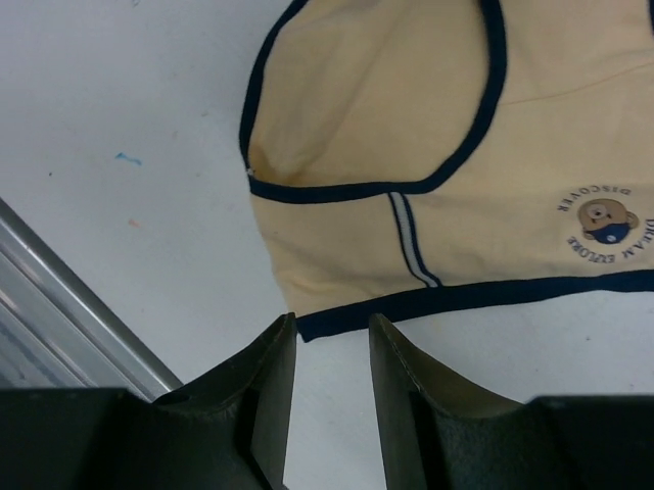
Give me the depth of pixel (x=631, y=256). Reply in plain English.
I'd say 0.185 meters.

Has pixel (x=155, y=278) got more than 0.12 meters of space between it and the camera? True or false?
True.

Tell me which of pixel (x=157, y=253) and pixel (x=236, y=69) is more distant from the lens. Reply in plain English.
Probably pixel (x=157, y=253).

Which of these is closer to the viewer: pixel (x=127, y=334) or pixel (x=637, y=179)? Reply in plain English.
Closer: pixel (x=637, y=179)

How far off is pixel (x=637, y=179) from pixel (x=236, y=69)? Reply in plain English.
About 0.198 meters apart.

